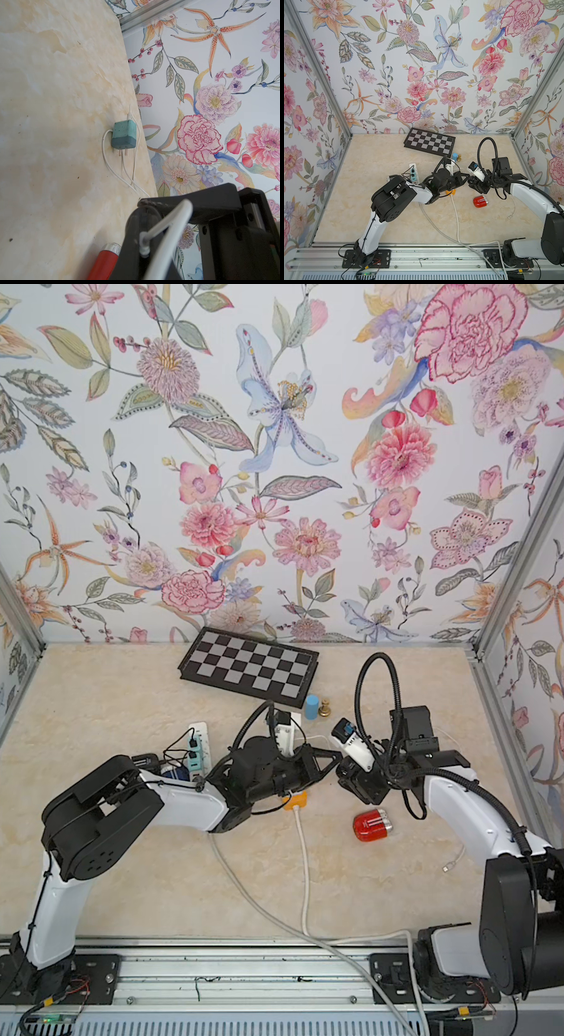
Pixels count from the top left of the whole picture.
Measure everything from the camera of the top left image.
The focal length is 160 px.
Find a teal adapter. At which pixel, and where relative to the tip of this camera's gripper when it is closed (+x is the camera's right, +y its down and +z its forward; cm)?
(124, 134), offset (-3.1, -5.8, 19.0)

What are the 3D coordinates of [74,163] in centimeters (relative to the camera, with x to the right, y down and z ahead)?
(-8.3, 2.8, 20.5)

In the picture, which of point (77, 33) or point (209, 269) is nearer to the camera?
point (209, 269)

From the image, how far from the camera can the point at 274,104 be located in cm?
42.8

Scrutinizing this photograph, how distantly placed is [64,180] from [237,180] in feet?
1.601

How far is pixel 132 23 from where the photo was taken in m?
0.526

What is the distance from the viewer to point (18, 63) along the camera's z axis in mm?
163

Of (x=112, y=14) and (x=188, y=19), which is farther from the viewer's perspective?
(x=188, y=19)

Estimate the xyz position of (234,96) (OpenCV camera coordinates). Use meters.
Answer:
(0.286, -0.123, 0.460)

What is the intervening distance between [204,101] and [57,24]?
0.419m

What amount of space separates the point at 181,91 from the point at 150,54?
166 millimetres

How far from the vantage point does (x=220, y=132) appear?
48.0cm

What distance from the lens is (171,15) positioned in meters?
0.506

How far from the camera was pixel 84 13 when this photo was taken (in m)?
0.301

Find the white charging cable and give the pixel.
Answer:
(174, 218)

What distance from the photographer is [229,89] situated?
0.465m

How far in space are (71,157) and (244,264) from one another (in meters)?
0.193

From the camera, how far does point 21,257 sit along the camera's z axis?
0.133 m

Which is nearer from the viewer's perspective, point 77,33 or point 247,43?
point 77,33
